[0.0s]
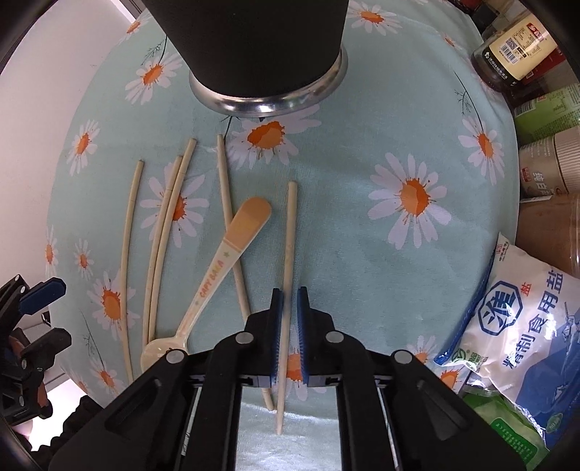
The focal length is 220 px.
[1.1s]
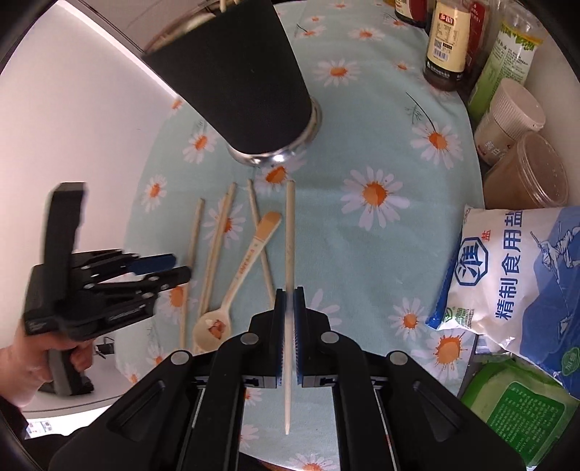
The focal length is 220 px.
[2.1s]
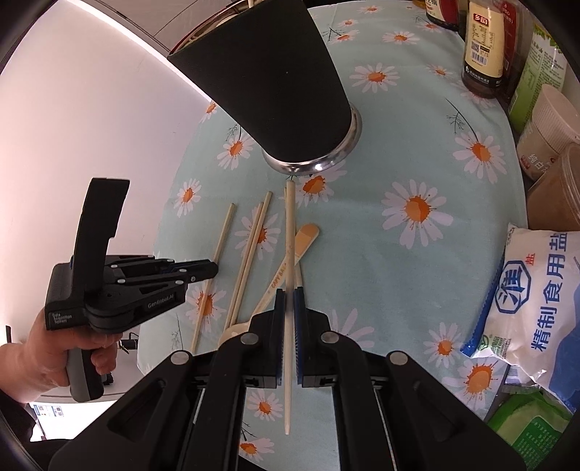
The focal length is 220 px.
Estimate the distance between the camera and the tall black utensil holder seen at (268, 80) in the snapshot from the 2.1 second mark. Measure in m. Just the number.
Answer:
0.116
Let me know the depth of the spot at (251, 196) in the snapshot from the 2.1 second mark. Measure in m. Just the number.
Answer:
0.241
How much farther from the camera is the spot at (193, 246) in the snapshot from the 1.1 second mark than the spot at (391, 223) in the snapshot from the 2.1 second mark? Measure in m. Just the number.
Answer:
0.067
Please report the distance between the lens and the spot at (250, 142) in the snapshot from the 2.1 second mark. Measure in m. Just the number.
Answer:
0.264
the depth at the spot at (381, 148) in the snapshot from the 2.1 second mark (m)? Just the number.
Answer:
0.186
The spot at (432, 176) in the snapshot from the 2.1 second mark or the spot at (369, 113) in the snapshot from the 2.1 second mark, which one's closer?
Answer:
spot at (432, 176) in the snapshot from the 2.1 second mark
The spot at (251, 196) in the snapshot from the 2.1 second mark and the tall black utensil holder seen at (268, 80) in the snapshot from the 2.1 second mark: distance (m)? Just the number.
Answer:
0.139
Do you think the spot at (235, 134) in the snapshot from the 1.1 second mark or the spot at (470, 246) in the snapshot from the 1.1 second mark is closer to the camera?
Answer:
spot at (470, 246) in the snapshot from the 1.1 second mark
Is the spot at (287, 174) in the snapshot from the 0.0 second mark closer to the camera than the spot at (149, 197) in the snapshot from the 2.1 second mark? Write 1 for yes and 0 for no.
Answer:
1
